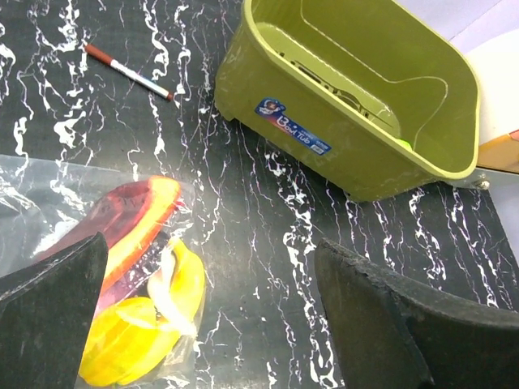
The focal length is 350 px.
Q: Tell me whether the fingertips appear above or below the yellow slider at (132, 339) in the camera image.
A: above
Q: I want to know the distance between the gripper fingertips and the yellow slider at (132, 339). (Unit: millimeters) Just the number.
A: 242
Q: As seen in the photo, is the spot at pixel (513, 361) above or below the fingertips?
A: below
